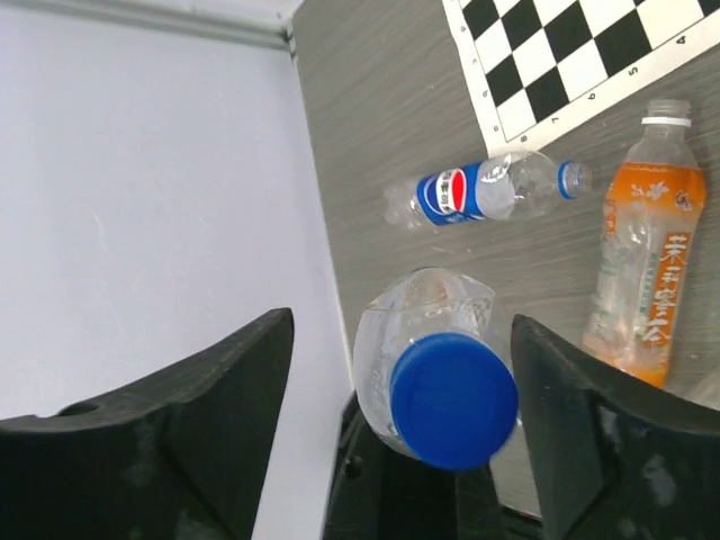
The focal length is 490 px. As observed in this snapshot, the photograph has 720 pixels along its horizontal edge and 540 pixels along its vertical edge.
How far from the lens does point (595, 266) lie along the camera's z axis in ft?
1.306

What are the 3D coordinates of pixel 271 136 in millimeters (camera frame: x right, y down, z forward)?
(-144, -222, 827)

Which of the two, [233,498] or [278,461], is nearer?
[233,498]

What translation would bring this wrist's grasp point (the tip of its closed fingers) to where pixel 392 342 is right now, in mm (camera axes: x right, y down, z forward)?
(-2, 6, 5)

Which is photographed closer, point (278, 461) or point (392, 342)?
point (392, 342)

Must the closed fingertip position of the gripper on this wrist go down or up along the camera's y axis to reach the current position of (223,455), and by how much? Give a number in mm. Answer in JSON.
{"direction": "down", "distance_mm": 21}

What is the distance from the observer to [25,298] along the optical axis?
62.7 centimetres

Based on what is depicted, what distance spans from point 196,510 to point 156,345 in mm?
659

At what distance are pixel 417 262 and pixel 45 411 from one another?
485mm

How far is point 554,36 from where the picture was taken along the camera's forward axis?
403 mm

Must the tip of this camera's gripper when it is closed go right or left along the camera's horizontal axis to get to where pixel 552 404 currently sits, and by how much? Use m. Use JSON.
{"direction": "right", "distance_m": 0.031}

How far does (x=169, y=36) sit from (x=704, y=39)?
712 millimetres

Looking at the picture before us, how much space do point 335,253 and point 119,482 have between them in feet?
2.265

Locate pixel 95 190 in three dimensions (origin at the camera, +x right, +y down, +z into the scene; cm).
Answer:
(-34.9, -10.5, 68.0)

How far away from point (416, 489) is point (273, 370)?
12.7 centimetres

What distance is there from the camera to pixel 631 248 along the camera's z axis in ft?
1.024

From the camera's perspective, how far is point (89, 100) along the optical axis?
68.9 centimetres

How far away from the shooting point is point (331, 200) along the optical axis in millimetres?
745

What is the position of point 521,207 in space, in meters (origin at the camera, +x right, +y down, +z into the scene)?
(0.139, -0.054, 0.408)

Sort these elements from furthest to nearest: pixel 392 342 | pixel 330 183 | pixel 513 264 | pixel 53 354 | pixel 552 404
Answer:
pixel 330 183 → pixel 53 354 → pixel 513 264 → pixel 392 342 → pixel 552 404

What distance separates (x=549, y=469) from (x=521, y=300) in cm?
38.1

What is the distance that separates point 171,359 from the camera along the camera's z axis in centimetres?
70.5

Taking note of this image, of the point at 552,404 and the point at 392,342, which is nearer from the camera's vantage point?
the point at 552,404

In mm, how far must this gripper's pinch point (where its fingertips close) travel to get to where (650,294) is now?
247

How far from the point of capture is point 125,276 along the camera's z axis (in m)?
0.687

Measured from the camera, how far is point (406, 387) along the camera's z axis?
11.0 cm

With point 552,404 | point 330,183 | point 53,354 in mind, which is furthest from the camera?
point 330,183
